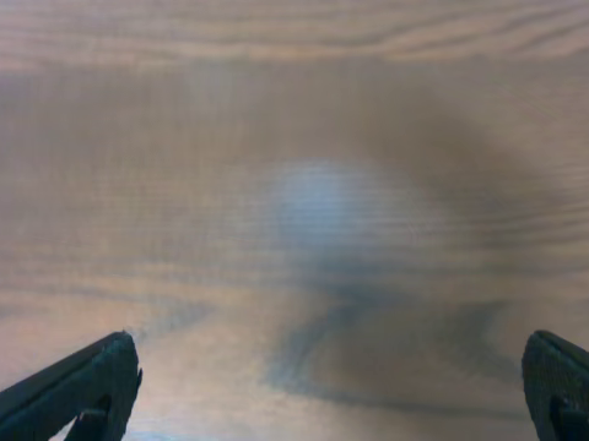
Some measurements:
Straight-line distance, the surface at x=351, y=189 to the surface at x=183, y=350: 13.1 centimeters.
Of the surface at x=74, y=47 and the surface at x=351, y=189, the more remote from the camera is the surface at x=74, y=47.
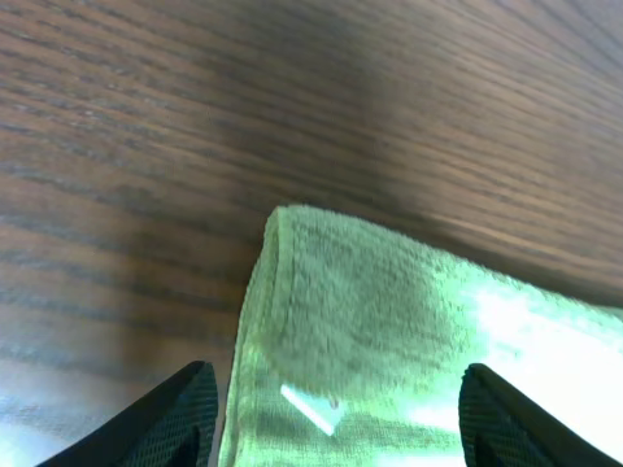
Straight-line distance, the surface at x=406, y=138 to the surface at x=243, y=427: 12.0 centimeters.
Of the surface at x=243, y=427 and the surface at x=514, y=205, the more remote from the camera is the surface at x=514, y=205.
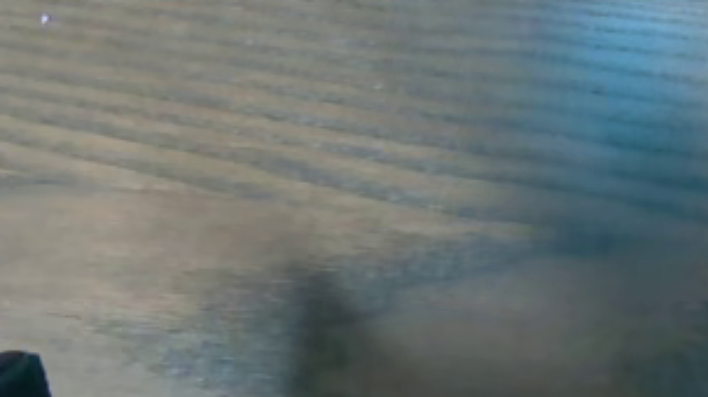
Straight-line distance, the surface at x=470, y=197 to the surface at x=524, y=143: 2.0 centimeters.
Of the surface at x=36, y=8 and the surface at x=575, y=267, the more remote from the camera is the surface at x=36, y=8.
